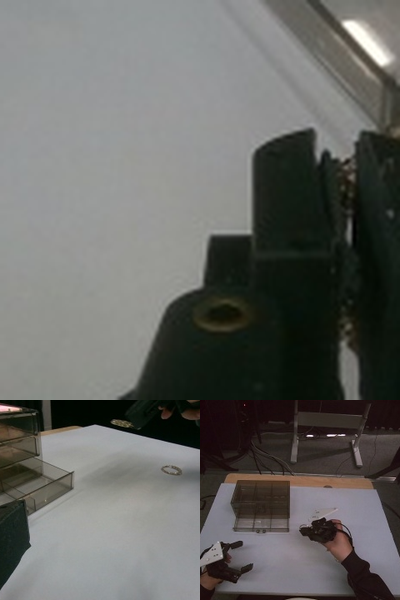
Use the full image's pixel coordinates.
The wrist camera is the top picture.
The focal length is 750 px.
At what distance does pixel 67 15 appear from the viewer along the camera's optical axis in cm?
27.1

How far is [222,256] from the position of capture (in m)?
0.092

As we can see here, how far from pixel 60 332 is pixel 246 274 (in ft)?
0.465

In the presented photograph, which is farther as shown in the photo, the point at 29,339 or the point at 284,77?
the point at 284,77

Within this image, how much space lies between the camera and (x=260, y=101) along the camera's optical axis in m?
0.243

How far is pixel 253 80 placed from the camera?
0.247m

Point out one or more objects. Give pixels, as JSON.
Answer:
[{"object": "smoky drawer box", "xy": [370, 39]}]

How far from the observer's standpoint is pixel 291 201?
0.088 metres

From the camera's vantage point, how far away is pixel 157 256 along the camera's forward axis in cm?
22.5

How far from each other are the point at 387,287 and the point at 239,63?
0.595 ft

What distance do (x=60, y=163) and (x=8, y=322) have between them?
52mm

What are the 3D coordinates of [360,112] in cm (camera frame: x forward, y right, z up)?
(23.6, 5.2, 2.8)

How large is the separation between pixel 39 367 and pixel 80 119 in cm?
8.1

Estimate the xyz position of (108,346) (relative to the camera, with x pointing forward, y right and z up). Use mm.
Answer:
(215, -25, -41)

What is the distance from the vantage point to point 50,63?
262 millimetres

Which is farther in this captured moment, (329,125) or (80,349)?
(329,125)

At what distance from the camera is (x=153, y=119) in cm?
24.6
